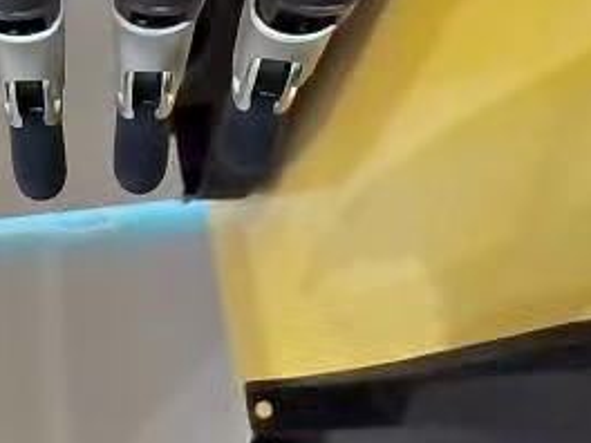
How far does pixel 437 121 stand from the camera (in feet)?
0.685

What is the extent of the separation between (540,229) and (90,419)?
394mm

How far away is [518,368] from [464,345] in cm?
1.8

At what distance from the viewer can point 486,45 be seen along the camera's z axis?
0.193 metres

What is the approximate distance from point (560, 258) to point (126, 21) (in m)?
0.110

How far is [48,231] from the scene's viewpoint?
0.552 meters

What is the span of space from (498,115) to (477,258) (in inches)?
1.42

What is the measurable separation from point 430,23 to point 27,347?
0.409 m

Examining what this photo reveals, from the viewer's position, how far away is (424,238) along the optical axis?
218 mm

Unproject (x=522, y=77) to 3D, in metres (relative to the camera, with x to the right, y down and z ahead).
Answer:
(0.049, -0.032, 0.185)

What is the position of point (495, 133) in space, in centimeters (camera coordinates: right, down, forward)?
(4.6, -2.0, 19.3)

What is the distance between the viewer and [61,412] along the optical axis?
0.492 metres

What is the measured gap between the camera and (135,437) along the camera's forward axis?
0.492 m

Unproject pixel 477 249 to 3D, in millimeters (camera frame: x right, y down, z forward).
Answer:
(45, 8, 202)

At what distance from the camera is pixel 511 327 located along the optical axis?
0.193 meters

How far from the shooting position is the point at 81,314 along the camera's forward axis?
0.526 m

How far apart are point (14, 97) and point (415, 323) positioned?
0.441 feet

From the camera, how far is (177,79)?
160 millimetres
